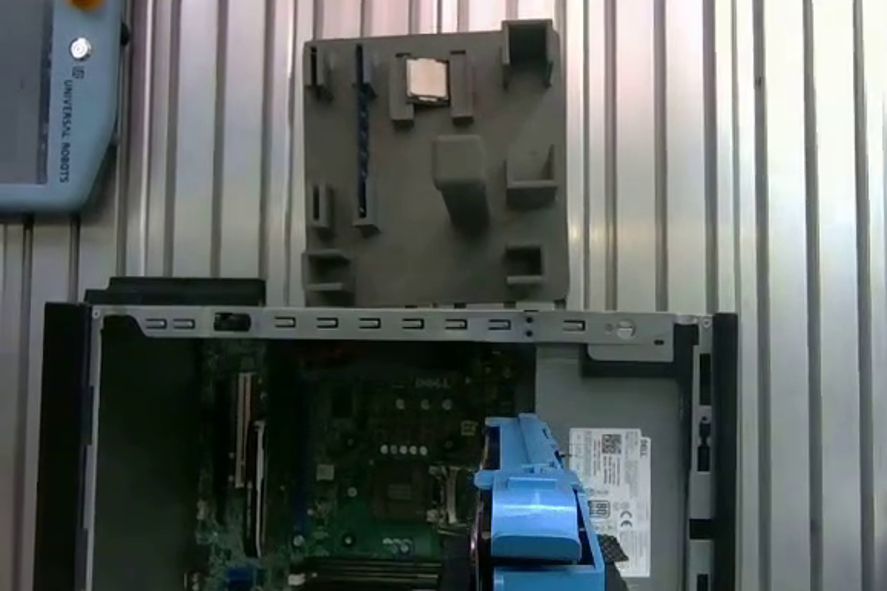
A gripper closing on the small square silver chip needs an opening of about 3.2 centimetres.
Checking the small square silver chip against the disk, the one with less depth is the disk.
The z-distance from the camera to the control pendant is 46.9 centimetres.
